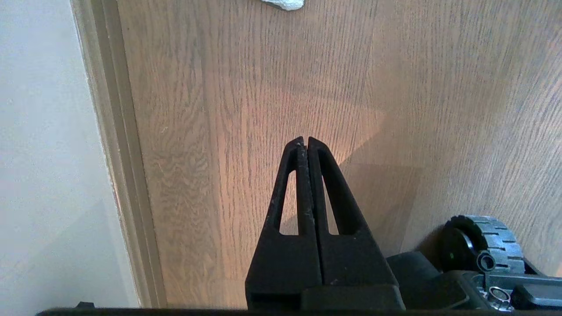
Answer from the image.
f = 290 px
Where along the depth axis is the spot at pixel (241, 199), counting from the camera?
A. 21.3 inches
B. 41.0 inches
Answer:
A. 21.3 inches
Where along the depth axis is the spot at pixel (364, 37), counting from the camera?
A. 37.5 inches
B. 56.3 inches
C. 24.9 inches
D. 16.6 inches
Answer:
D. 16.6 inches
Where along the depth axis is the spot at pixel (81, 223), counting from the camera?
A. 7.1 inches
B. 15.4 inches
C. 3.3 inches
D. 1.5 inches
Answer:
B. 15.4 inches
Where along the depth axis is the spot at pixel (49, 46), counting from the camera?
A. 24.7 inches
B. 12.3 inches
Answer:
B. 12.3 inches
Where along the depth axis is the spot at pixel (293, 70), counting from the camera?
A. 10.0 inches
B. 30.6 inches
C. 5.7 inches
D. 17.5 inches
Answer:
D. 17.5 inches
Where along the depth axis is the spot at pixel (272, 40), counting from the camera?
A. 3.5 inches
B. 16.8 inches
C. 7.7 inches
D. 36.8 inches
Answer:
B. 16.8 inches
